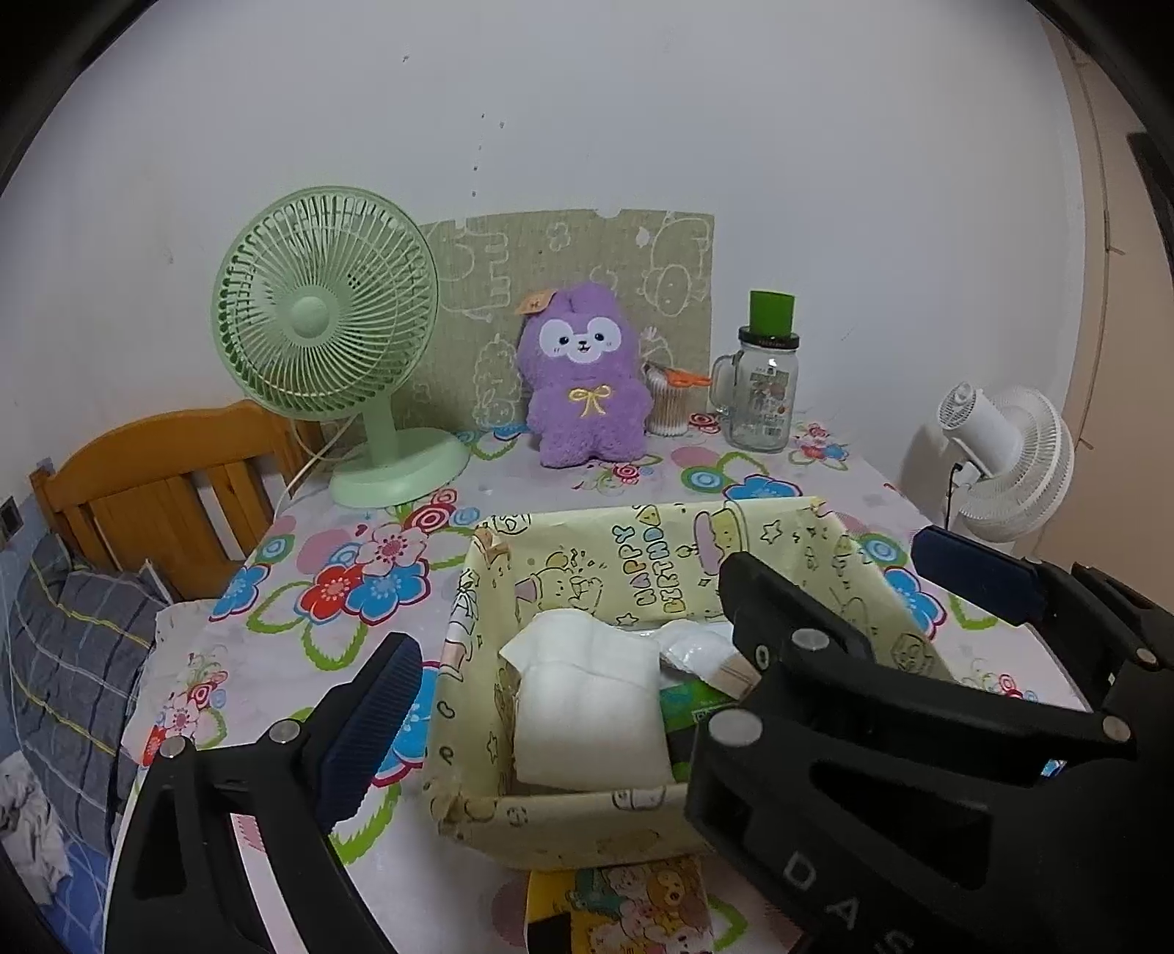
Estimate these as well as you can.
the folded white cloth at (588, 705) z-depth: 7.1 in
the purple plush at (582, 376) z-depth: 18.0 in
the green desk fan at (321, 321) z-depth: 11.4 in
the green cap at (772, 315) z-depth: 16.8 in
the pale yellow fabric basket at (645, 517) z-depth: 9.1 in
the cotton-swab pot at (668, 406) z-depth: 20.7 in
